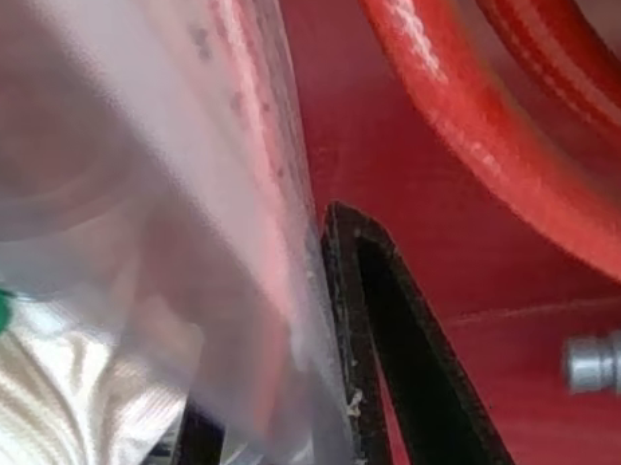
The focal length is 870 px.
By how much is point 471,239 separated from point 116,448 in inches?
8.18

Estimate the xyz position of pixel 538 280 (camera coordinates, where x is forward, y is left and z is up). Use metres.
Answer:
(0.491, -0.125, -0.027)

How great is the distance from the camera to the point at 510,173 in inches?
9.01

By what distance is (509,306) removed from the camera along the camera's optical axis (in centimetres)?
50.9

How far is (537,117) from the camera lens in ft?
0.810

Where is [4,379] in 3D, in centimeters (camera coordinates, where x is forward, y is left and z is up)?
(32.0, 11.6, -5.6)

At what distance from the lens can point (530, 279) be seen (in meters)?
0.491

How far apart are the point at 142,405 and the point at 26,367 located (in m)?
0.090

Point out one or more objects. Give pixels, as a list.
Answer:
- card [179, 102]

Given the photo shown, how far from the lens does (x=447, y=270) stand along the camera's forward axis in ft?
1.569

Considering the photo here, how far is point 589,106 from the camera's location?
242mm

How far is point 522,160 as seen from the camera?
0.749 ft

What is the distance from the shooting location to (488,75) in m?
0.218
